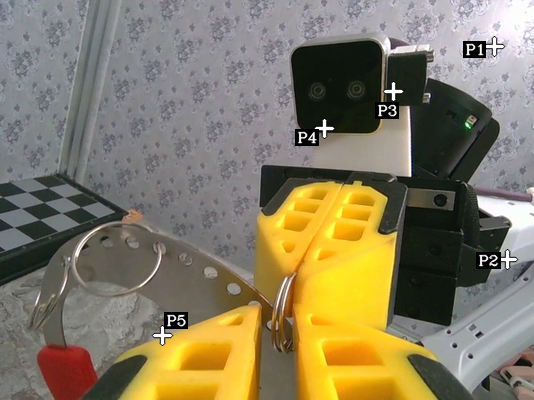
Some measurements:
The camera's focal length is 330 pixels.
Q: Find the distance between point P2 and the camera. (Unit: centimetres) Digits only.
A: 27.9
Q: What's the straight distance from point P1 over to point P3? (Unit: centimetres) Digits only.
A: 57.8
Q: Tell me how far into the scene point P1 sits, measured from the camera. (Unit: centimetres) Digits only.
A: 56.2
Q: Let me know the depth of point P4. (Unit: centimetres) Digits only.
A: 16.2
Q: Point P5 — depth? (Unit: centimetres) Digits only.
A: 46.3
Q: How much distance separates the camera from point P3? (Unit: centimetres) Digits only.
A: 14.5
